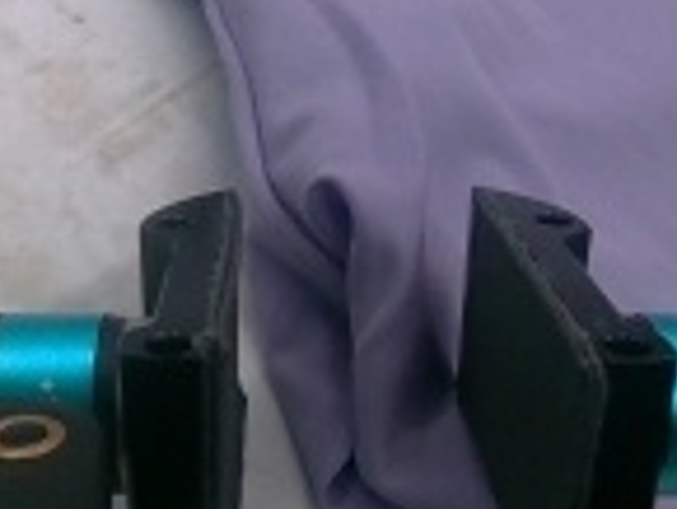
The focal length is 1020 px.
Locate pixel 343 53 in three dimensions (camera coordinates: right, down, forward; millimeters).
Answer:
(0, -25, 126)

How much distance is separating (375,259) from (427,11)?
4.8 cm

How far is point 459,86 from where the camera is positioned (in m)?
0.13

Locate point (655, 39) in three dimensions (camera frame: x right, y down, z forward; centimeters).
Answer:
(4.8, -3.3, 15.8)

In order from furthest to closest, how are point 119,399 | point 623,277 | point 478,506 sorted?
point 623,277 > point 478,506 > point 119,399

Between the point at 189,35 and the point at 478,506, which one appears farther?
the point at 189,35

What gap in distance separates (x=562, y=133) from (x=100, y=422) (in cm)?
8.1

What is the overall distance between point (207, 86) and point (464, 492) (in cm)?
6.1

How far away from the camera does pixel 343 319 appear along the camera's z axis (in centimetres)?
10.5

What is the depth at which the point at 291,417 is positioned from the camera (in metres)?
0.10

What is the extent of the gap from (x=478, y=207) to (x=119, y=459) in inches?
1.67

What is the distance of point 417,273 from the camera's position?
0.352ft

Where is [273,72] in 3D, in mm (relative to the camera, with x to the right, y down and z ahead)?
(-8, -22, 120)

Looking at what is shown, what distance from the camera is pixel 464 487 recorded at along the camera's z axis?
9.8 cm

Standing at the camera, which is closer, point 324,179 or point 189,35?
point 324,179

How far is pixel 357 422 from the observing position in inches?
3.89

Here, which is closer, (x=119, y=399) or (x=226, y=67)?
(x=119, y=399)

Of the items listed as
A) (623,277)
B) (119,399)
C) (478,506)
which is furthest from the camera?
(623,277)

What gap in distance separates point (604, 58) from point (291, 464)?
0.08 m

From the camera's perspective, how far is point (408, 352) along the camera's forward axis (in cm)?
10.3

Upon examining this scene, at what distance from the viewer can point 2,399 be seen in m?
0.07

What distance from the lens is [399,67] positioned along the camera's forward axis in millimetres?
128
